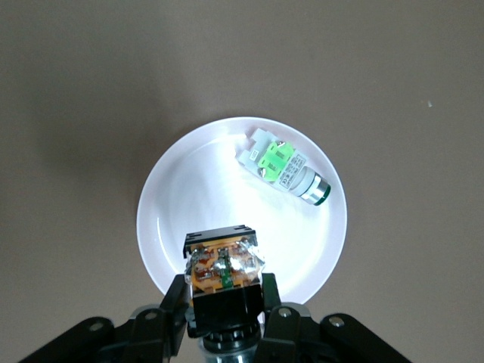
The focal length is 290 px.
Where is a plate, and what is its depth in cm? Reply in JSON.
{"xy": [197, 189], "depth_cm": 25.3}
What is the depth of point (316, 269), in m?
0.273
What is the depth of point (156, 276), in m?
0.249
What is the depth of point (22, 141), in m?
0.231
